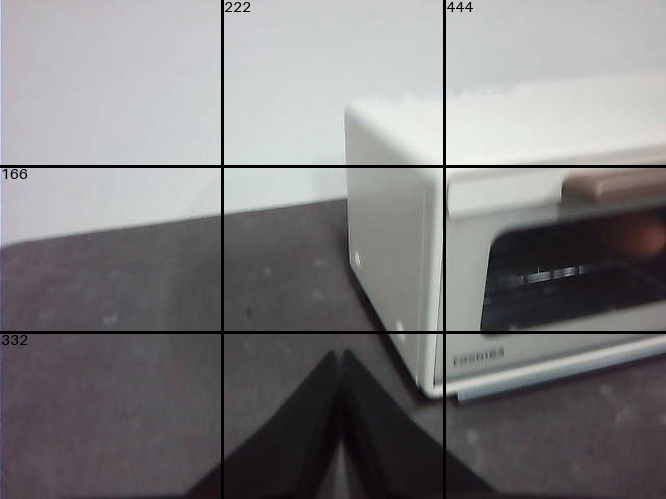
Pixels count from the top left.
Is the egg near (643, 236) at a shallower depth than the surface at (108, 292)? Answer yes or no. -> yes
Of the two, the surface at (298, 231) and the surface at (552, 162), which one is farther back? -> the surface at (298, 231)
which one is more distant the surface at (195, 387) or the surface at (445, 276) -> the surface at (195, 387)
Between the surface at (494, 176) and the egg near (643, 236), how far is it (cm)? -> about 13.9 centimeters
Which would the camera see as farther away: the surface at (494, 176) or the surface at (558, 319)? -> the surface at (558, 319)
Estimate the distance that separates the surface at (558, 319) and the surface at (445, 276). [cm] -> about 11.2 centimeters
